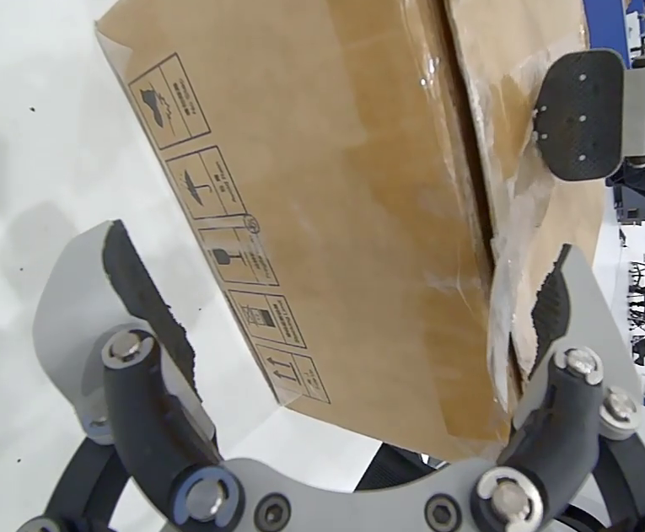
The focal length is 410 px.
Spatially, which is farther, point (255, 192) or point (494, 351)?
point (255, 192)

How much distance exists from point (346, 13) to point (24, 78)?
14.4 cm

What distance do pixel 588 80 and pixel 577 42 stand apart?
13.2cm

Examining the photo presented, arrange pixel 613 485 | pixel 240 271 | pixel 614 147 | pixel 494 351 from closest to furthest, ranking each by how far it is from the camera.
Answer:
1. pixel 613 485
2. pixel 494 351
3. pixel 614 147
4. pixel 240 271

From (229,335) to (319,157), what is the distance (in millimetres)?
141

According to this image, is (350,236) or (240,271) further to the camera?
(240,271)

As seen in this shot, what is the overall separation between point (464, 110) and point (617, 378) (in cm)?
8.0

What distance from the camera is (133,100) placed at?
0.646 feet

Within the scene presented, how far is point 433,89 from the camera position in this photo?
10.7 cm

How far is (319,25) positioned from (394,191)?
0.06 m

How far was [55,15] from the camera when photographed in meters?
0.17

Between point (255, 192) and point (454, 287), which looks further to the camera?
point (255, 192)

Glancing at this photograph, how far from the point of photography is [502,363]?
13.8 centimetres

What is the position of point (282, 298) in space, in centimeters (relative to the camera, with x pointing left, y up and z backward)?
(1.9, -1.6, -20.3)

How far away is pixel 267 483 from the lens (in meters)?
0.07

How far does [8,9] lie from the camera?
0.528 ft

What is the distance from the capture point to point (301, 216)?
165 millimetres

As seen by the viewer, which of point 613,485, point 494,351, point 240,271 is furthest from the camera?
point 240,271

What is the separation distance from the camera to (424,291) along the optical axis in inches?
5.72

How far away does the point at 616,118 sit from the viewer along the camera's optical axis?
0.16 m

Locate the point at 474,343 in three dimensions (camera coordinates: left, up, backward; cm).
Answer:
(-5.4, -2.8, -14.2)

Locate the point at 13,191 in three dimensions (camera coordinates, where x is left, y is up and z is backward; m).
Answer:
(0.126, 0.030, -0.168)

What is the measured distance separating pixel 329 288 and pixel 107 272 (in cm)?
10.3
